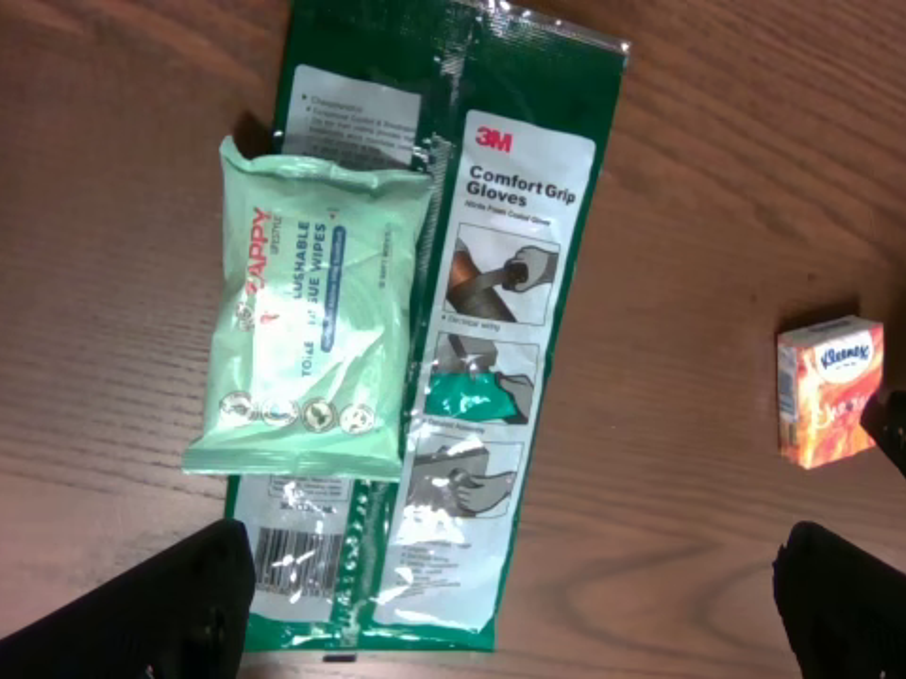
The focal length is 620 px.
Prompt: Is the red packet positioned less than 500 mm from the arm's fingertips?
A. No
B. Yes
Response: B

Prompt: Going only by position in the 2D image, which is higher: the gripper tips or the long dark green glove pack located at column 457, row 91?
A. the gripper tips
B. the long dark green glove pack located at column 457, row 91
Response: B

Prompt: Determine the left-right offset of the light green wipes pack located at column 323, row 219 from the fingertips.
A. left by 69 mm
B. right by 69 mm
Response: A

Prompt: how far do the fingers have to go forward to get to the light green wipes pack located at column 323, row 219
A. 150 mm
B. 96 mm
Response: A

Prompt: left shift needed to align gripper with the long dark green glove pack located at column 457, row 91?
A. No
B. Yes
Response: B

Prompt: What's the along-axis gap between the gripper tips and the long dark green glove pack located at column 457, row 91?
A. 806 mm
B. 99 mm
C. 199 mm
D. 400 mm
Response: C

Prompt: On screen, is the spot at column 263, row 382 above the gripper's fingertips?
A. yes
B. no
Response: A

